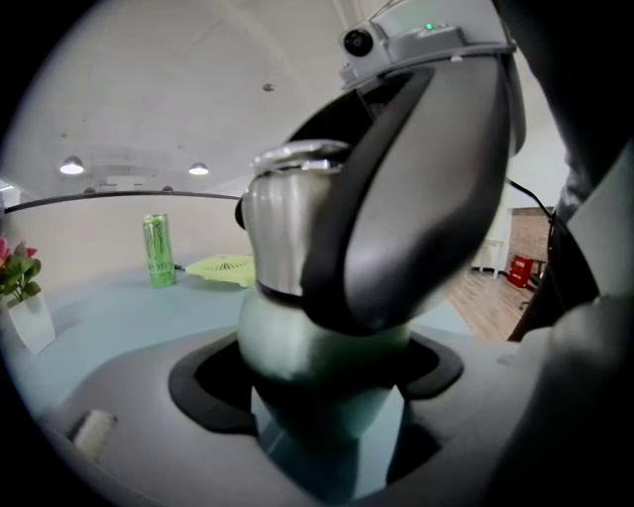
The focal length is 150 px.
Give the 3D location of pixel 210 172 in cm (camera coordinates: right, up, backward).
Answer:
(-356.6, 264.4, -400.9)

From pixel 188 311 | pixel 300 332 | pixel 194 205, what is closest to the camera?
pixel 300 332

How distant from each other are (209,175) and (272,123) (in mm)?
2889

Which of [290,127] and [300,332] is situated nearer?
[300,332]

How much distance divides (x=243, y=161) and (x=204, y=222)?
166.94 inches

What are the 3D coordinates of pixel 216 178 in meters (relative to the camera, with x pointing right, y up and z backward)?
(-3.356, 2.437, -4.117)

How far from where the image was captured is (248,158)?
11.636 feet

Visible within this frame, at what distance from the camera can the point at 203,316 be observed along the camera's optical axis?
0.525 feet

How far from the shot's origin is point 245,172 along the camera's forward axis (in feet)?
12.54

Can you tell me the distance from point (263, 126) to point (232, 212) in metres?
3.79

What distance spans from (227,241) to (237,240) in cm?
6.5

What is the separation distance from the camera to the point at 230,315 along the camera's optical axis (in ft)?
0.56

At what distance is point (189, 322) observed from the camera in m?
0.14

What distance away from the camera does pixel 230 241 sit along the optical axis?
0.71m

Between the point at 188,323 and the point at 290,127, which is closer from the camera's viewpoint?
the point at 188,323

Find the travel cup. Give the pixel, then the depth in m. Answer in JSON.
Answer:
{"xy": [298, 348], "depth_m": 0.054}

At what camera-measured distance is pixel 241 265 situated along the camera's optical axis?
285 millimetres

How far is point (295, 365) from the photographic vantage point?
0.176ft
